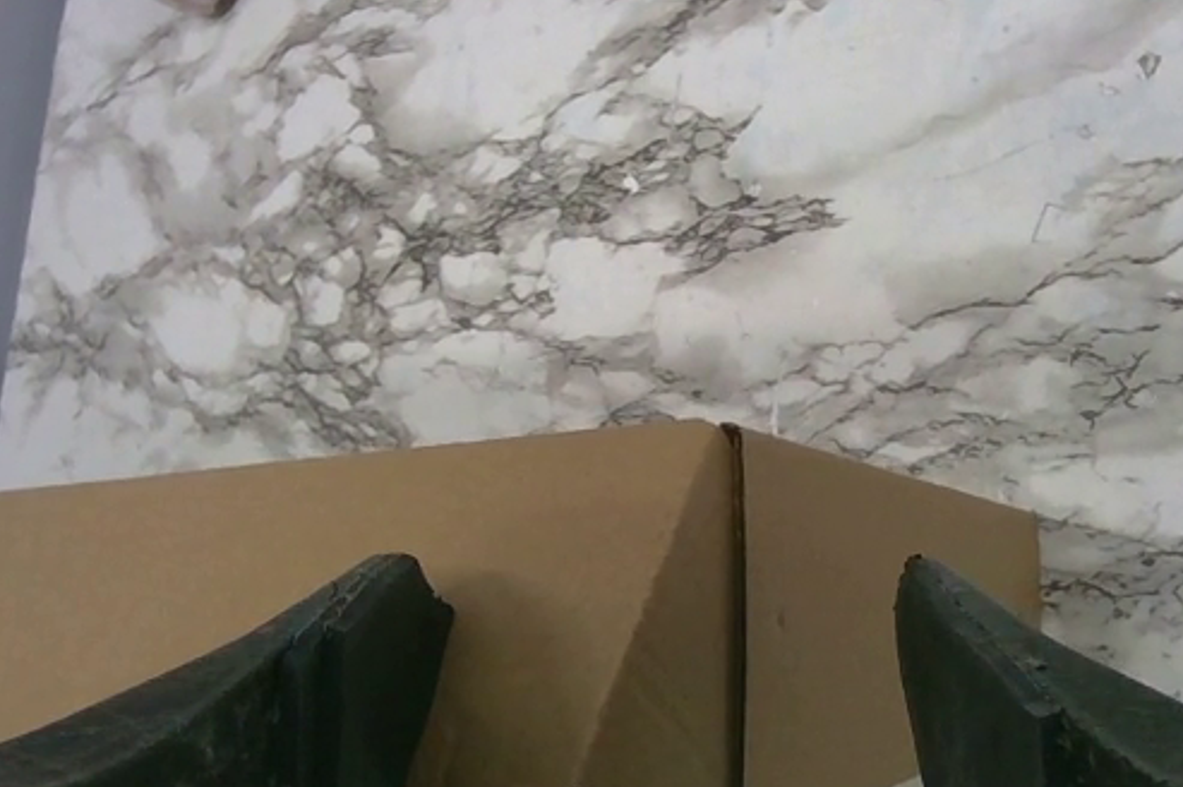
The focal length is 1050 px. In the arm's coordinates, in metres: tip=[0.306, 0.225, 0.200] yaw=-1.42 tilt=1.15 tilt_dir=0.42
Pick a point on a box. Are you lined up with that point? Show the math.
Box: at (658, 557)
Where the gripper would land if lowered vertically: (660, 582)
Error right in the image ≈ 0.005 m
Error up in the image ≈ 0.002 m
Image right, in the arm's axes = (cos(yaw), sin(yaw)) = (cos(-1.42), sin(-1.42)) = (0.150, -0.989)
Image up, in the arm's axes = (-sin(yaw), cos(yaw)) = (0.989, 0.150)
Move = error right × image right + error up × image up = 0.005 × (0.150, -0.989) + 0.002 × (0.989, 0.150) = (0.003, -0.005) m
New position = tip + move = (0.306, 0.225) + (0.003, -0.005) = (0.309, 0.220) m
Length of the move = √(0.003² + (-0.005)²) = 0.006 m
Lined up (within 0.02 m)? 0.006 < 0.02, so yes
